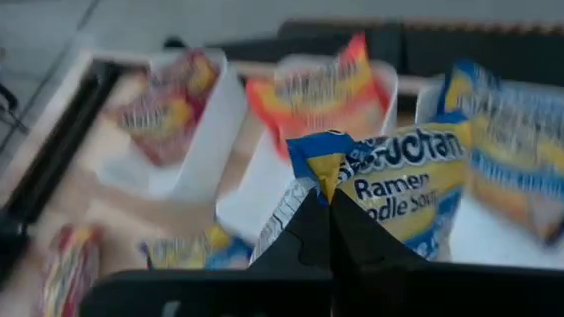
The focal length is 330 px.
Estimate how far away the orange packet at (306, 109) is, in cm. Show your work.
Physical size ≈ 12.4 cm
Edge pixels: (267, 126), (376, 80)
Size in the image = √((376 − 267)² + (126 − 80)²) = 118 px
Distance = focal length × physical size / size in the image = 330 × 12.4 / 118 = 34.7 cm
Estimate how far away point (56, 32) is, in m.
2.679
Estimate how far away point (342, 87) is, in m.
0.315
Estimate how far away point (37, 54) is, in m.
2.632
